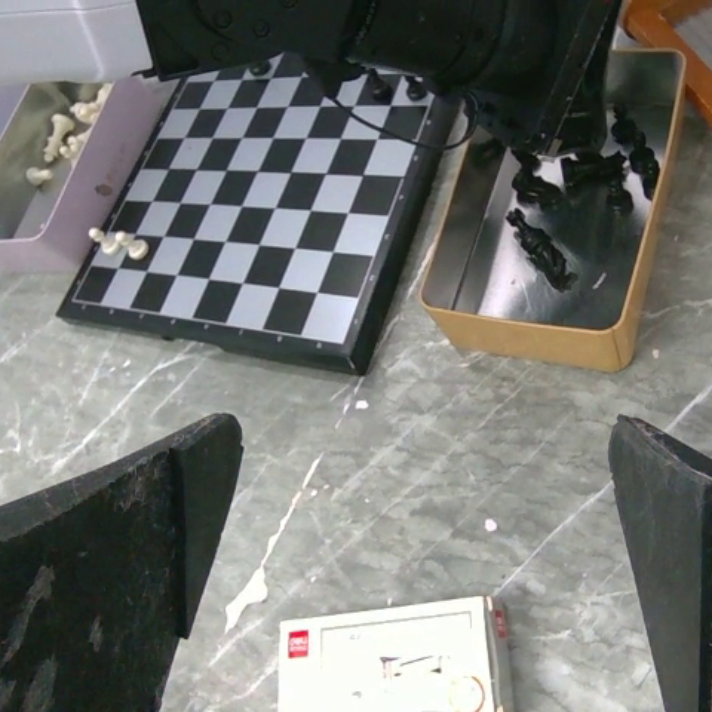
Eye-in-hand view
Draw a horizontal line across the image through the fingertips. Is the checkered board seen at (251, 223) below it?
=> Nope.
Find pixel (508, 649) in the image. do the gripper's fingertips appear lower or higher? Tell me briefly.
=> The gripper's fingertips are higher in the image.
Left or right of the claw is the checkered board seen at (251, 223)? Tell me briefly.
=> For alignment with the checkered board seen at (251, 223), the direction of travel is left.
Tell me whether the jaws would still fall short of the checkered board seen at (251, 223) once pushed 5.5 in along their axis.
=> Yep
